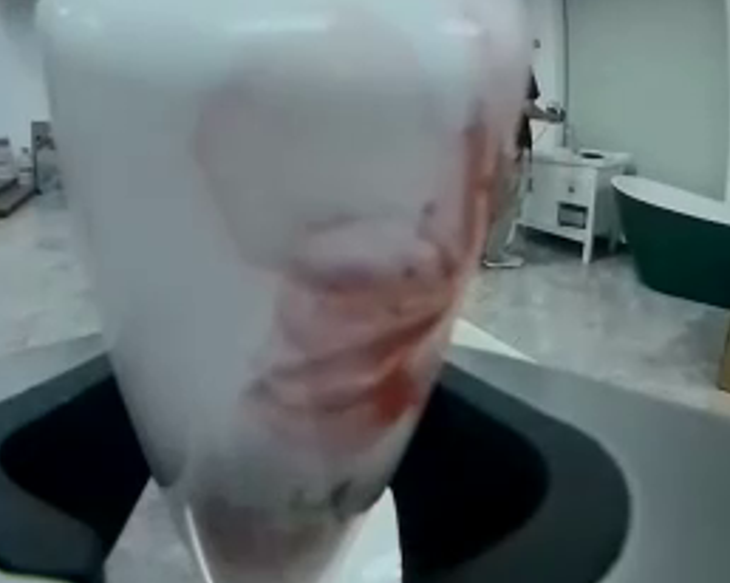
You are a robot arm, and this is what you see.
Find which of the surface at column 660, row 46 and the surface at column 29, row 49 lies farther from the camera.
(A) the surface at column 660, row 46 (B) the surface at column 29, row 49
B

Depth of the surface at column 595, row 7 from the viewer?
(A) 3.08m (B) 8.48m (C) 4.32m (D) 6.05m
A

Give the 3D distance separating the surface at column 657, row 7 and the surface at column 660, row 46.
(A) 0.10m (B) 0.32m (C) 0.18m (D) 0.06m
B

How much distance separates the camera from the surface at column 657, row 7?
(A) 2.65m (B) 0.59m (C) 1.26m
A

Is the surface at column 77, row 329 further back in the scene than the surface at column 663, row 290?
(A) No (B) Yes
A

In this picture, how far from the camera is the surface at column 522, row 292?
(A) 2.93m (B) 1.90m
A

